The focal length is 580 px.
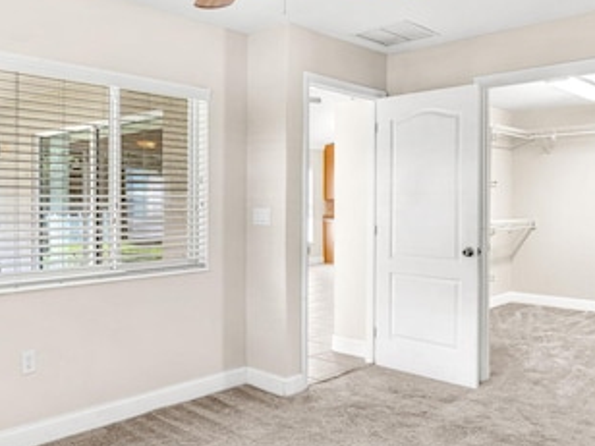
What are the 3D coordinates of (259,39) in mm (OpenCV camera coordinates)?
(-271, -1296, 4033)

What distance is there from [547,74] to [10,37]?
3.30m

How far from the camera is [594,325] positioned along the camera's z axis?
6121mm

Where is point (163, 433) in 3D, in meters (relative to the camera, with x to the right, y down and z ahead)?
(-0.77, 1.19, 3.30)

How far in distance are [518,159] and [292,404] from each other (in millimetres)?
4980

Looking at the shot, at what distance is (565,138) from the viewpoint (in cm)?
694

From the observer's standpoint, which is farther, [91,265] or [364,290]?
[364,290]

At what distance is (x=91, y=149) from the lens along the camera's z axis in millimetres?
3356

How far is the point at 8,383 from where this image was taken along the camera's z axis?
3.01 metres

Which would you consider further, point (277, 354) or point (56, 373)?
point (277, 354)

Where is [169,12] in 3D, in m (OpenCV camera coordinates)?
(-0.83, -1.35, 3.63)

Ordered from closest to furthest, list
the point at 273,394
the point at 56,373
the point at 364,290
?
the point at 56,373
the point at 273,394
the point at 364,290

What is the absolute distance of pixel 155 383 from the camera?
3.67m

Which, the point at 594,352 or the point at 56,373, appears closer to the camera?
the point at 56,373

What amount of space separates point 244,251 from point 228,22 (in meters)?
1.59

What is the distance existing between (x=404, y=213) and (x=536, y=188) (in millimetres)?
3526

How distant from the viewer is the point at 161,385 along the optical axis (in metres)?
3.70

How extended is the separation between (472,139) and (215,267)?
200 cm

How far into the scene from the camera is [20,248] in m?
3.07

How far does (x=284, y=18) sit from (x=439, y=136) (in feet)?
4.62

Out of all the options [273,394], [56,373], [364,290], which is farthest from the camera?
[364,290]

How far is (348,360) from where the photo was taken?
485cm

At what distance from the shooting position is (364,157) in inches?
190
